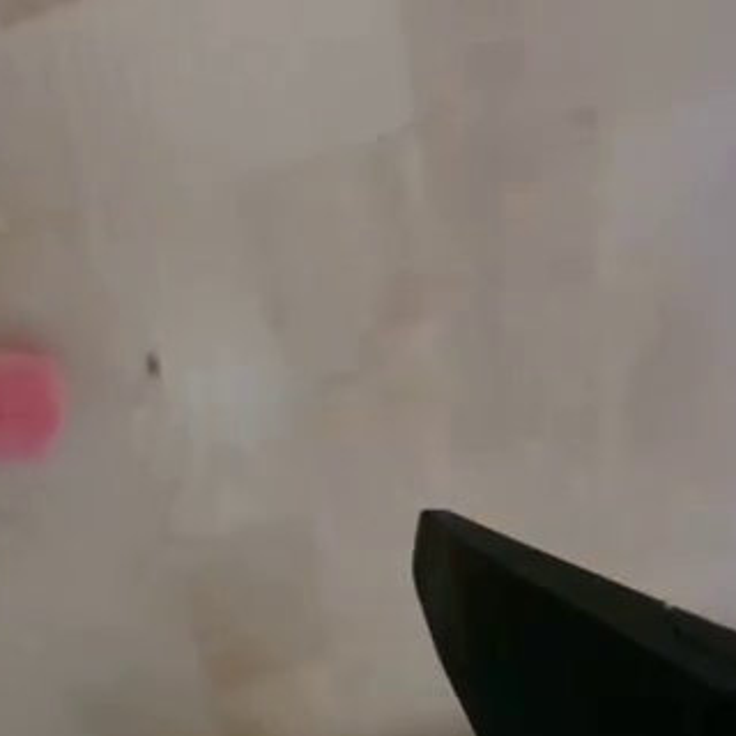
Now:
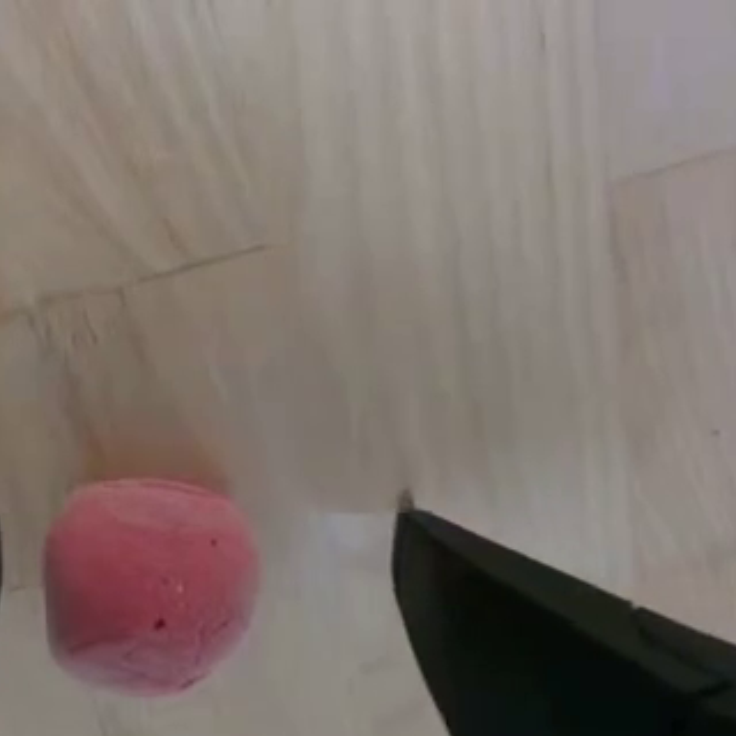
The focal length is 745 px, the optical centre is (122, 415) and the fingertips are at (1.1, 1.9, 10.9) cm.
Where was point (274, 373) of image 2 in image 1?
[72, 288]
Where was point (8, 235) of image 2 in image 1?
out of view
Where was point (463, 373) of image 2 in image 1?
[177, 284]
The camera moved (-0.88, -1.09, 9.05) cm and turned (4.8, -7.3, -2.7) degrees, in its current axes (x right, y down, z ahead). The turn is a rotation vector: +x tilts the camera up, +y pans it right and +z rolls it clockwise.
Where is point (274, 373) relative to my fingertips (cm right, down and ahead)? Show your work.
In image 1: (72, 288)
Lens distortion: small
With the camera's turn undone = (72, 288) rotated by (-4.8, 7.3, 2.7) degrees = (172, 352)
Parallax in x = 172 - 274 = -102 px
Pixels from centre = 172 - 122 = 50 px
Depth = (focal length · move right - pixels from centre · move ahead) / parallax = (745 · (-0.88) - 50 · 9.05) / (-102) = (-655.6 - 452.5) / (-102) = -1108.1 / (-102) = 10.9 cm
Right of the camera = (x - centre x) · depth / focal length = (274 - 122) · 10.9 / 745 = 2.2 cm
Down from the camera = (y - centre y) · depth / focal length = (373 - 415) · 10.9 / 745 = -0.6 cm
Offset = (right, down, depth) - fingertips = (2.2, -0.6, 10.9) - (1.1, 1.9, 10.9) = (1.1, -2.5, 0.0) cm
Between the fingers? no
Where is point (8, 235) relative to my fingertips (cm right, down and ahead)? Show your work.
In image 1: out of view, so can't triangulate
Depth by eye ≈ 10.5 cm
Right of the camera = (x - centre x) · depth / focal length = (8 - 122) · 10.5 / 745 = -1.6 cm
Down from the camera = (y - centre y) · depth / focal length = (235 - 415) · 10.5 / 745 = -2.5 cm
Offset = (right, down, depth) - fingertips = (-1.6, -2.5, 10.5) - (1.1, 1.9, 10.9) = (-2.7, -4.4, -0.4) cm
Between the fingers? no
